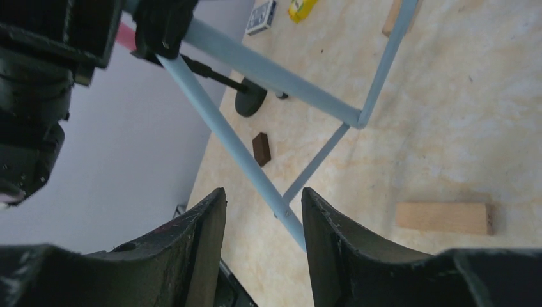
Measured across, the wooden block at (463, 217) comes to twenty-four millimetres.
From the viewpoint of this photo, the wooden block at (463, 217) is two hundred twenty-seven millimetres away.
